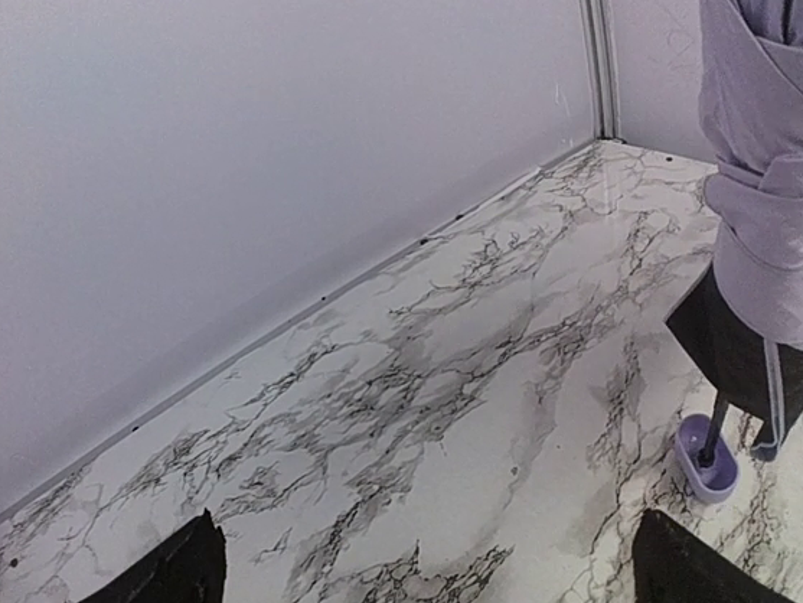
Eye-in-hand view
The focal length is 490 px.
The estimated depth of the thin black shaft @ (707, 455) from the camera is 240 millimetres.
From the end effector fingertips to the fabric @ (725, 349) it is 125 millimetres.
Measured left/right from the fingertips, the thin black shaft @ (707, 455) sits 164 millimetres to the right.
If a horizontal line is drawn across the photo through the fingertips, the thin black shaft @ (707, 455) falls above it.
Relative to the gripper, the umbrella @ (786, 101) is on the right.
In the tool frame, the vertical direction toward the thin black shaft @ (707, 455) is down.
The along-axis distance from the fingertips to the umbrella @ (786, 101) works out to 23 millimetres.
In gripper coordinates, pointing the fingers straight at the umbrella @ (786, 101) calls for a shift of 74 millimetres to the right and 92 millimetres up.
